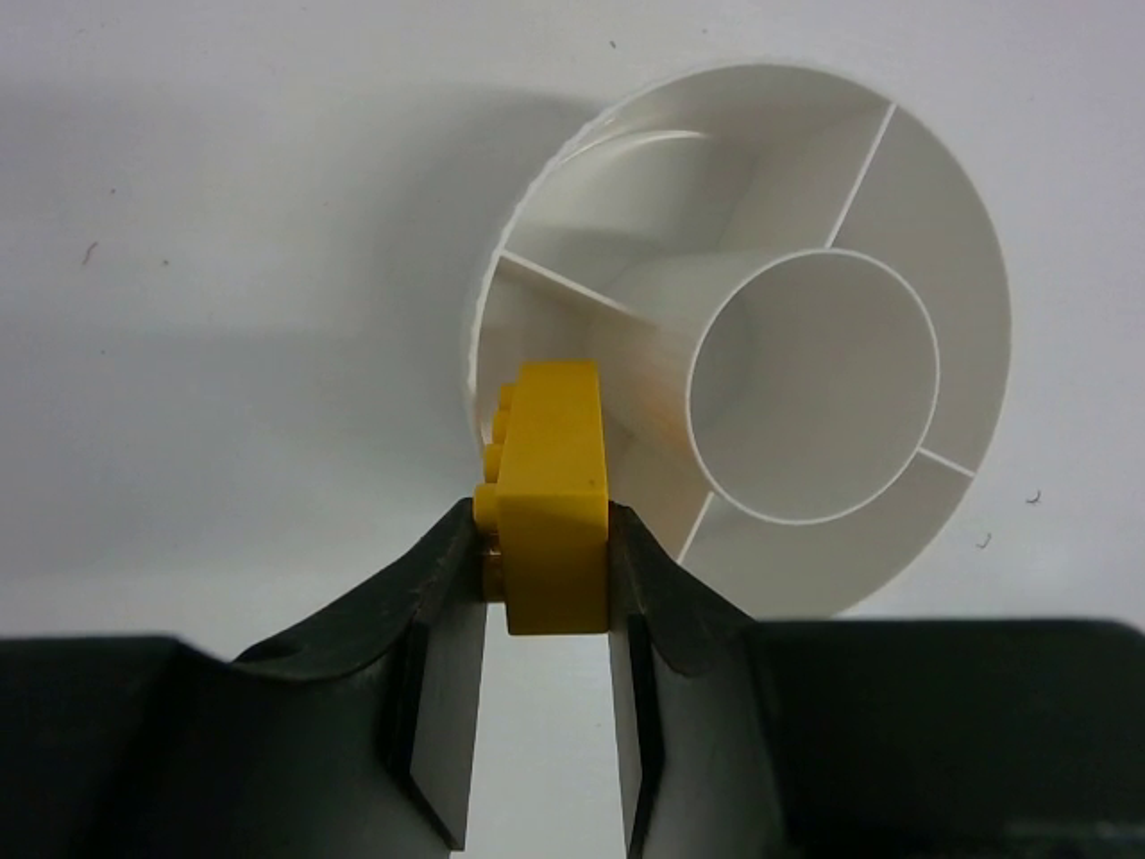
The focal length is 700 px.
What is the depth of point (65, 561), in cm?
23.5
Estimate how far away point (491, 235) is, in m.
0.244
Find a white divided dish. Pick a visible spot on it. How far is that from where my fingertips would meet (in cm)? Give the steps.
Where the fingertips would meet: pixel (547, 517), depth ≈ 14.9 cm
White divided dish: pixel (797, 278), depth ≈ 17.5 cm
Forward = object depth - fingertip depth = 17.5 - 14.9 = 2.6 cm
Right of the fingertips ≈ 6.1 cm
Down from the fingertips ≈ -5.6 cm
Distance = sqrt(forward^2 + right^2 + down^2) = sqrt(2.6^2 + 6.1^2 + (-5.6)^2) = 8.7 cm
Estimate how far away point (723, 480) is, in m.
0.185
